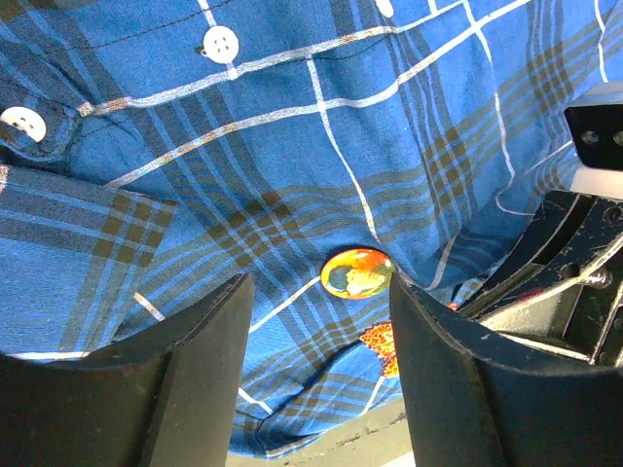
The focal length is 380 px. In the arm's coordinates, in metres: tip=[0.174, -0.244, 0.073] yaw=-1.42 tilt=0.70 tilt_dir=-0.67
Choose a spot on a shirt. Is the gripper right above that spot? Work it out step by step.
Shirt: pixel (279, 140)
Spot straight below the gripper: (263, 235)
Offset right in the picture ≈ 0.011 m
Offset up in the picture ≈ 0.047 m
Picture right, in the arm's axes = (cos(yaw), sin(yaw)) = (cos(-1.42), sin(-1.42)) = (0.150, -0.989)
Picture up, in the arm's axes = (-sin(yaw), cos(yaw)) = (0.989, 0.150)
Move = offset right × picture right + offset up × picture up = 0.011 × (0.150, -0.989) + 0.047 × (0.989, 0.150) = (0.048, -0.004) m
Goal = tip + move = (0.174, -0.244) + (0.048, -0.004) = (0.222, -0.248) m
Distance to move = √(0.048² + (-0.004)²) = 0.048 m
Lined up (within 0.02 m)? 0.048 ≥ 0.02, so no
